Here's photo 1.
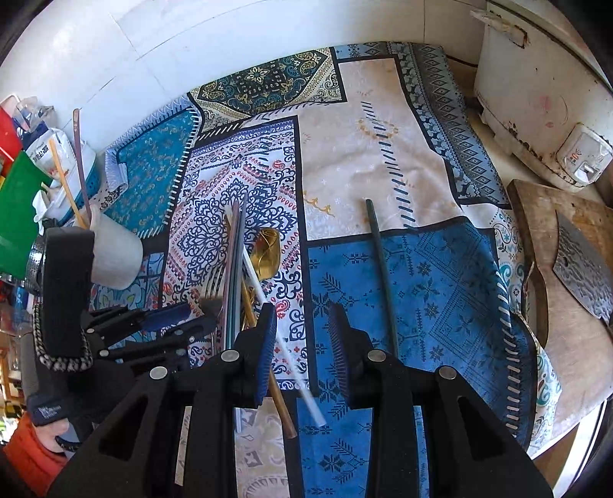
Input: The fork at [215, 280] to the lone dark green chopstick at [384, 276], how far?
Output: 166 mm
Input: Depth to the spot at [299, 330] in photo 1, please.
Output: 198 mm
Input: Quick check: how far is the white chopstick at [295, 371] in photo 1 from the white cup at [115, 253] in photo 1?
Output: 244 mm
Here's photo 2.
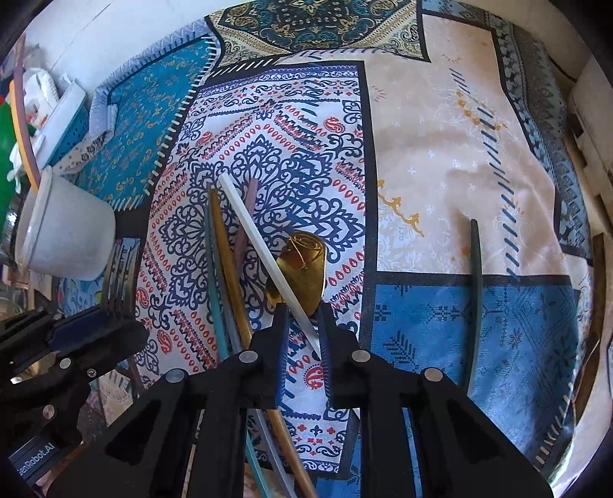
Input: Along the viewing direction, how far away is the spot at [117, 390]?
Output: 143 mm
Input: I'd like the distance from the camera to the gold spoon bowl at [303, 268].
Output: 123 mm
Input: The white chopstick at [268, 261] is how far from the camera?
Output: 129 mm
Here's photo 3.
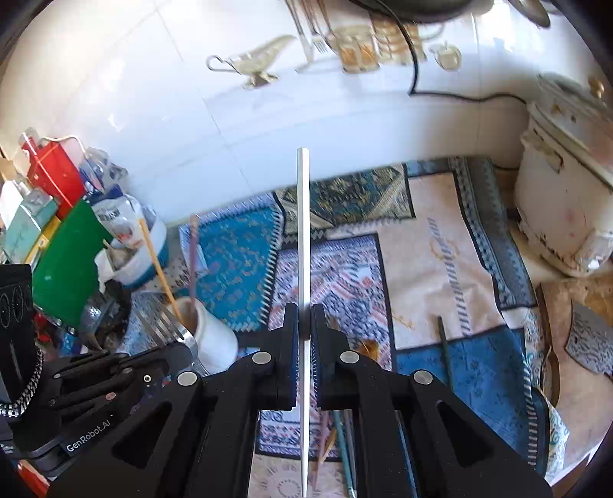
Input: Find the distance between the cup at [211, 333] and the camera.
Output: 270 mm
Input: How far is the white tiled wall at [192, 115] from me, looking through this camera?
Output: 320 mm
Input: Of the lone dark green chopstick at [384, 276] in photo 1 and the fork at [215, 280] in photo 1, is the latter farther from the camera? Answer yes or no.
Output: yes
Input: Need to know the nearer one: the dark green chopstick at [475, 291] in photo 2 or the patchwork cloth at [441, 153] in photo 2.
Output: the dark green chopstick
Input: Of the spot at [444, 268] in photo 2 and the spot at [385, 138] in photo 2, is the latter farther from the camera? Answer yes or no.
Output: yes
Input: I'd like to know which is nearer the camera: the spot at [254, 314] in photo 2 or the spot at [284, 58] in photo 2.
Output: the spot at [254, 314] in photo 2
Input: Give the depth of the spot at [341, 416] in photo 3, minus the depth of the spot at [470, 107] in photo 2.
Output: 92 mm
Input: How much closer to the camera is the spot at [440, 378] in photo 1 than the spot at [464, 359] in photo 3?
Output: 158 mm
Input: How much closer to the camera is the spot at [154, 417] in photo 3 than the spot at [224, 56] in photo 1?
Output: 213 mm
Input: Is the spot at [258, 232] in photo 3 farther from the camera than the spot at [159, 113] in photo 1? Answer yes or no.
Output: yes
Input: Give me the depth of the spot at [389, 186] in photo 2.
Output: 133 mm
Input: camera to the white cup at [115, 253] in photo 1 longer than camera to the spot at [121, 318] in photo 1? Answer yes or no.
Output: yes
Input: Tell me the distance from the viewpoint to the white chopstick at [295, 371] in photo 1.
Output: 186 mm
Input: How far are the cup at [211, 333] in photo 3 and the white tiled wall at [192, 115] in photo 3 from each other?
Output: 344 mm
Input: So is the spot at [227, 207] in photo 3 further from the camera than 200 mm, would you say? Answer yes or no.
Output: yes
